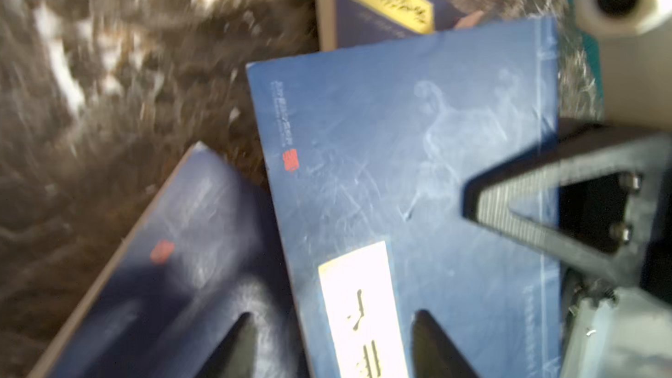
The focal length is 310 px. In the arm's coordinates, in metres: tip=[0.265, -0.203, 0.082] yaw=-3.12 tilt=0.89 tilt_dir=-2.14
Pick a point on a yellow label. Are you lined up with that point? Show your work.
Yellow label: at (354, 277)
Going straight down, the gripper lands at: (270, 304)
Error right in the picture ~ 0.026 m
Error up in the picture ~ 0.010 m
Picture right, in the arm's axes = (cos(yaw), sin(yaw)) = (cos(-3.12), sin(-3.12)) = (-1.000, -0.022)
Picture up, in the arm's axes = (-sin(yaw), cos(yaw)) = (0.022, -1.000)
Move = error right * picture right + error up * picture up = 0.026 * (-1.000, -0.022) + 0.010 * (0.022, -1.000) = (-0.026, -0.011) m
Target = tip + move = (0.265, -0.203) + (-0.026, -0.011) = (0.239, -0.214) m
Length of the move = sqrt((-0.026)**2 + (-0.011)**2) = 0.028 m
Lined up (within 0.02 m)? 0.028 >= 0.02, so no
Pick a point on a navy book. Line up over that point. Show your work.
Navy book: at (189, 294)
Going straight down, the gripper lands at: (270, 304)
Error right in the picture ~ -0.032 m
Error up in the picture ~ 0.007 m
Picture right, in the arm's axes = (cos(yaw), sin(yaw)) = (cos(-3.12), sin(-3.12)) = (-1.000, -0.022)
Picture up, in the arm's axes = (-sin(yaw), cos(yaw)) = (0.022, -1.000)
Move = error right * picture right + error up * picture up = -0.032 * (-1.000, -0.022) + 0.007 * (0.022, -1.000) = (0.032, -0.006) m
Target = tip + move = (0.265, -0.203) + (0.032, -0.006) = (0.297, -0.209) m
Length of the move = sqrt(0.032**2 + (-0.006)**2) = 0.033 m
Already lined up (within 0.02 m)? 0.033 >= 0.02, so no
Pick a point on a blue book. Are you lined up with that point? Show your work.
Blue book: at (388, 120)
Going straight down, the gripper lands at: (270, 304)
Error right in the picture ~ 0.026 m
Error up in the picture ~ 0.066 m
Picture right, in the arm's axes = (cos(yaw), sin(yaw)) = (cos(-3.12), sin(-3.12)) = (-1.000, -0.022)
Picture up, in the arm's axes = (-sin(yaw), cos(yaw)) = (0.022, -1.000)
Move = error right * picture right + error up * picture up = 0.026 * (-1.000, -0.022) + 0.066 * (0.022, -1.000) = (-0.025, -0.067) m
Target = tip + move = (0.265, -0.203) + (-0.025, -0.067) = (0.240, -0.270) m
Length of the move = sqrt((-0.025)**2 + (-0.067)**2) = 0.072 m
Lined up (within 0.02 m)? 0.072 >= 0.02, so no
